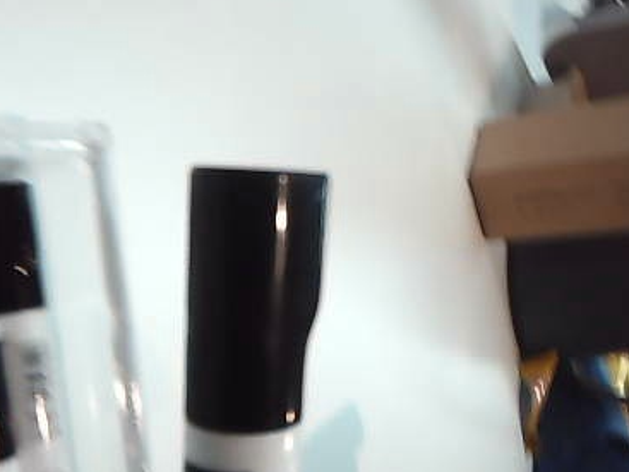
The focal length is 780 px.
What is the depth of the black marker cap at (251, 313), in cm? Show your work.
Actual span ≈ 2.6 cm
Opposite edges: (245, 430), (259, 172)
Span in the image = √((259 − 245)² + (430 − 172)²) = 258 px
Depth = focal length × actual span ÷ span in the image = 780 × 2.6 ÷ 258 = 7.9 cm
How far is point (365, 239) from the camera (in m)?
0.400
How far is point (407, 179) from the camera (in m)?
0.454
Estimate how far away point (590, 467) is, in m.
0.662
